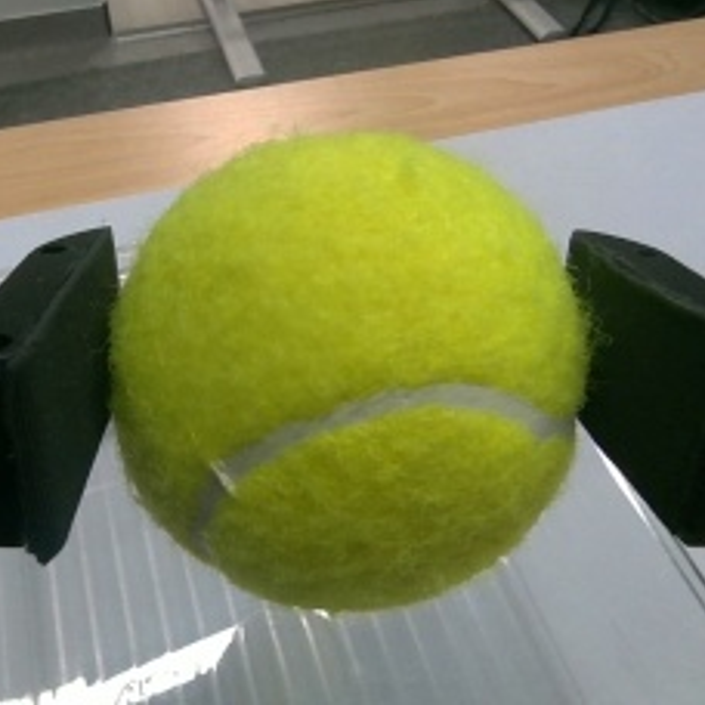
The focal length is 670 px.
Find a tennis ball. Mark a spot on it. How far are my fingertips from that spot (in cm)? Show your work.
Where the fingertips would meet: pixel (325, 304), depth ≈ 10.8 cm
Tennis ball: pixel (347, 350), depth ≈ 7.8 cm
Ahead = object depth - fingertip depth = 7.8 - 10.8 = -3.0 cm
Right of the fingertips ≈ 0.1 cm
Down from the fingertips ≈ 0.7 cm
Distance = √(ahead² + right² + down²) = √((-3.0)² + 0.1² + 0.7²) = 3.1 cm
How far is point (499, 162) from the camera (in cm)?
34.9
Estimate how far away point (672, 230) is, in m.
0.321
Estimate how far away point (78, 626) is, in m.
0.198
